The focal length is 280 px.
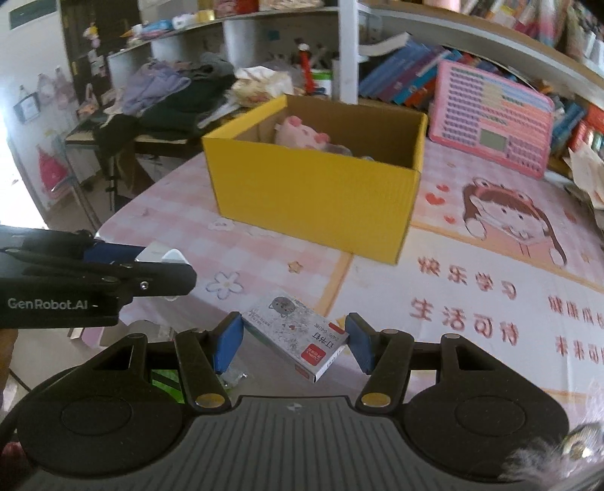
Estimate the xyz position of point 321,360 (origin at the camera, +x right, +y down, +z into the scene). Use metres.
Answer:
(0.013, 0.051, 0.124)

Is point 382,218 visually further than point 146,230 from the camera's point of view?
No

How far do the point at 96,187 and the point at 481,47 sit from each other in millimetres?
2670

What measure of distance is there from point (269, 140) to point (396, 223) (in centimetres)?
26.6

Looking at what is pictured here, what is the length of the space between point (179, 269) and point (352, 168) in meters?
0.177

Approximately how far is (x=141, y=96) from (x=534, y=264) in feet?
3.204

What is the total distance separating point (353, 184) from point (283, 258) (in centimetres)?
11.8

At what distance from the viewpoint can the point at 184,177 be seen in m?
0.478

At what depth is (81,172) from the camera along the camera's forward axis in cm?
202.1

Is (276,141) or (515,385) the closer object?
(515,385)

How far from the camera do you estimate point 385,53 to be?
54.2 centimetres

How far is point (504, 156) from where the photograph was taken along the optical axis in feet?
1.636

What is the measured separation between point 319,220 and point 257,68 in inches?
19.82

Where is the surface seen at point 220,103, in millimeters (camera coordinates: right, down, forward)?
(-180, -371, 623)

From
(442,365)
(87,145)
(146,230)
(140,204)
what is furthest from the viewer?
(87,145)

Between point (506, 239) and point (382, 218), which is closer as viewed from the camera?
point (382, 218)

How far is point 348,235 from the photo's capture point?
0.308 meters

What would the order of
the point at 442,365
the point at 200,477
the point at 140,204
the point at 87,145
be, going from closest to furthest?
the point at 200,477 → the point at 442,365 → the point at 140,204 → the point at 87,145

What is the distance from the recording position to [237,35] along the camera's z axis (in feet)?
2.391

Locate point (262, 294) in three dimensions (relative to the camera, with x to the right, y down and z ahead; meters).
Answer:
(-0.032, 0.044, 0.289)

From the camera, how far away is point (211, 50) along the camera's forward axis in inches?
38.52

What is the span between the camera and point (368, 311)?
26.7cm

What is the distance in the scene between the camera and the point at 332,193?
27.9cm
